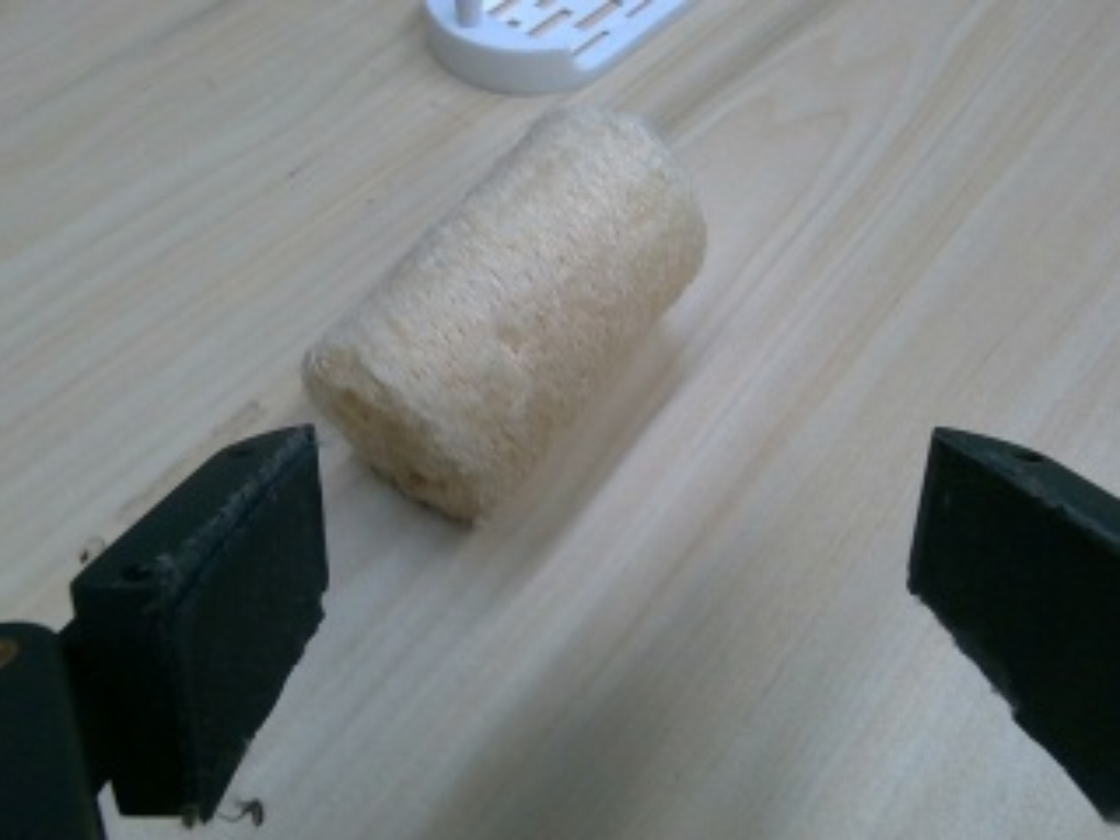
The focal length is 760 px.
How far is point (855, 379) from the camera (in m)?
0.183
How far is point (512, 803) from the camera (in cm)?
14.0
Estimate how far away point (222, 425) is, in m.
0.179
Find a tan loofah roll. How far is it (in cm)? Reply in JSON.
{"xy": [463, 365], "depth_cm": 13.3}
